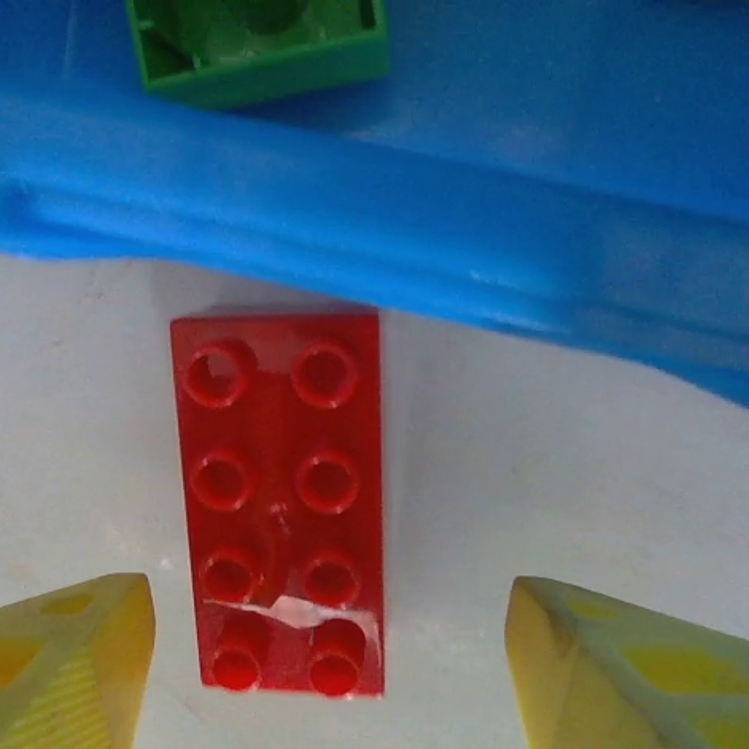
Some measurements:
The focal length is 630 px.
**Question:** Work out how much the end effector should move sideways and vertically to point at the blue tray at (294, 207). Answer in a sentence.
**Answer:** Shift 0.3 cm left and 6.2 cm up.

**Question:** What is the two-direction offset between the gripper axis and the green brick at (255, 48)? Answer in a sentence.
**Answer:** Jog 1.1 cm left and 7.5 cm up.

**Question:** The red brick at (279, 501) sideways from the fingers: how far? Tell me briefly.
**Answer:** About 0.8 cm left, I think.

